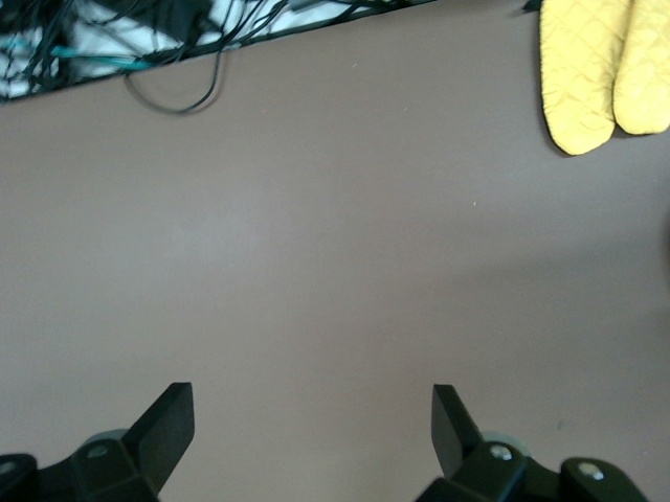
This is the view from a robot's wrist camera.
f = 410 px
- Which one is closer to the lens, the spot at pixel (539, 296) or the spot at pixel (528, 478), in this image? Answer in a sentence.
- The spot at pixel (528, 478) is closer to the camera.
- How far from the spot at pixel (539, 296) is the spot at pixel (128, 453), in metres? No need to be exact. Tell me briefly.
- Best guess: 0.64 metres.
- Depth reading at the spot at pixel (371, 410), in metres? No need to be exact. Answer in a sentence.
- The depth is 0.65 metres.
- Which one is less deep in the scene, the spot at pixel (128, 453) or the spot at pixel (285, 401)? Answer in a sentence.
- The spot at pixel (128, 453) is the nearer one.
- Find the distance between the spot at pixel (91, 323) and the camera. Report lengths in metres. No need to be exact. Tell me briefly.
- Somewhere near 0.67 metres.
- Find the distance between the spot at pixel (371, 410) and the spot at pixel (528, 478). Report lengths in metres. No need to be exact. Tell me briefly.
- Somewhere around 0.59 metres.
